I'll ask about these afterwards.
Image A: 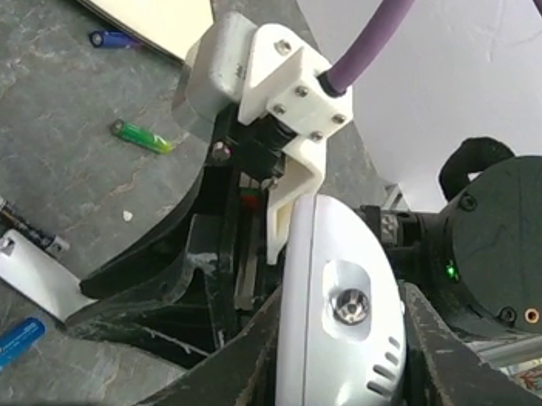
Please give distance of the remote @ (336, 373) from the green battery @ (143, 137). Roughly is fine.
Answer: 33 cm
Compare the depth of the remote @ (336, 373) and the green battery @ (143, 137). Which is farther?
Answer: the green battery
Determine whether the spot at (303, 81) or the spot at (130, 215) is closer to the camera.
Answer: the spot at (303, 81)
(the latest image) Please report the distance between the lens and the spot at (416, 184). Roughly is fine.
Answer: 83 cm
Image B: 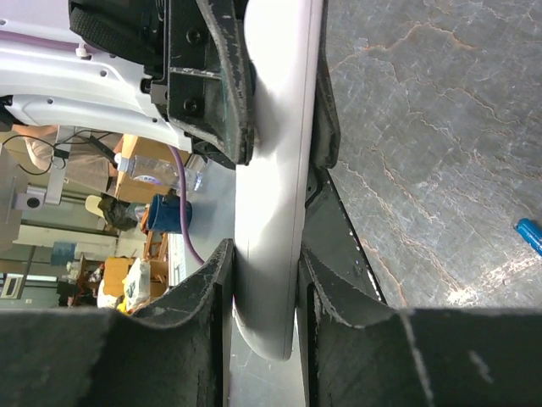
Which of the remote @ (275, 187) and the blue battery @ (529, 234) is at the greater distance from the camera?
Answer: the blue battery
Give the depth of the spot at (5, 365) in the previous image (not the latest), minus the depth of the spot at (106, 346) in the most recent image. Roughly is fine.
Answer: 25 cm
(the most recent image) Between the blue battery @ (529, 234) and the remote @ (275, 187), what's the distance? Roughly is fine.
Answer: 19 cm
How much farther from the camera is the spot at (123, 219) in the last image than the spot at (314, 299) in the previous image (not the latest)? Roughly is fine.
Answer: 533 cm
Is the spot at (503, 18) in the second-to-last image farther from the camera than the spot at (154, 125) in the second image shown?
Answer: yes
